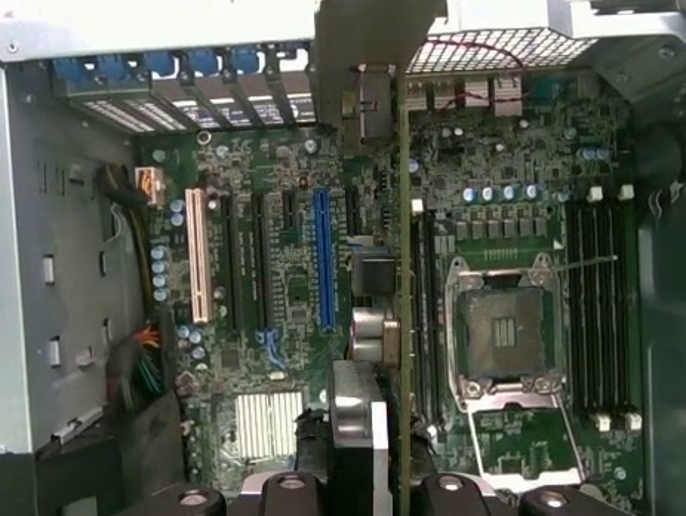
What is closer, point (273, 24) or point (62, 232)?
point (273, 24)

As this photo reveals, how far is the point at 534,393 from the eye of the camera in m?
0.383

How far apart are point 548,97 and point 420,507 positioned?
1.101 feet

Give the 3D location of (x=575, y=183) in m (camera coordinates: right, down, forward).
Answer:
(0.153, -0.049, 0.385)

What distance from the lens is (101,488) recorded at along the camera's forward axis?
0.879 feet

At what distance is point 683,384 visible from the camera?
0.346 metres

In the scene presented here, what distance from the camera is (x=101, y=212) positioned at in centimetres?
33.1

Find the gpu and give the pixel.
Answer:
(369, 2)

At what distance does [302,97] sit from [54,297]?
162 millimetres

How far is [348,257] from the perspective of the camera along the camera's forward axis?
15.11 inches

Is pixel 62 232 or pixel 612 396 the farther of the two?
pixel 612 396

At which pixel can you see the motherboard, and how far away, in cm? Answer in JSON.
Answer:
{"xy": [230, 150], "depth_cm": 38.4}

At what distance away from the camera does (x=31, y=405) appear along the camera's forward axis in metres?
0.244

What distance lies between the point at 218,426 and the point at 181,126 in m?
0.197

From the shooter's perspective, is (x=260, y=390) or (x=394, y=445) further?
(x=260, y=390)

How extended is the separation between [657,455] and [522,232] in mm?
169

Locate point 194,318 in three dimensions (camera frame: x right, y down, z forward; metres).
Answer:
(-0.095, 0.039, 0.372)

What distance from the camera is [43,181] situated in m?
0.266

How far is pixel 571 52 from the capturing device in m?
0.321
